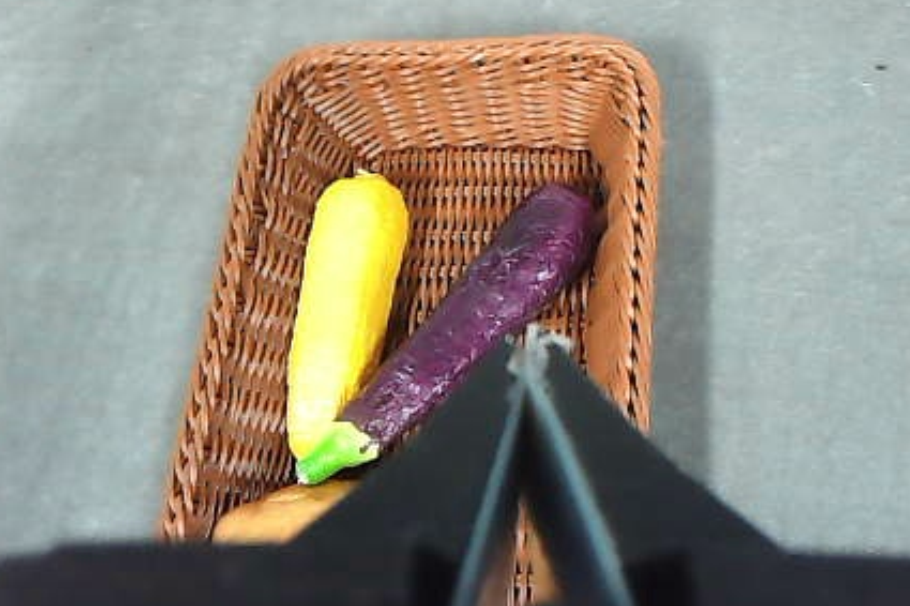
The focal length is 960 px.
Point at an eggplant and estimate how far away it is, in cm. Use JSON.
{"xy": [542, 247], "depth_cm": 42.4}
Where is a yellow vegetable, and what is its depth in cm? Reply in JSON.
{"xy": [360, 221], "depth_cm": 43.7}
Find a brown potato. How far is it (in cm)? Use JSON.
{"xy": [279, 514], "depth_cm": 37.7}
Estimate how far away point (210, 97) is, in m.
0.55
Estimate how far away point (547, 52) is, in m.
0.45
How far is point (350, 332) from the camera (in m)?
0.42
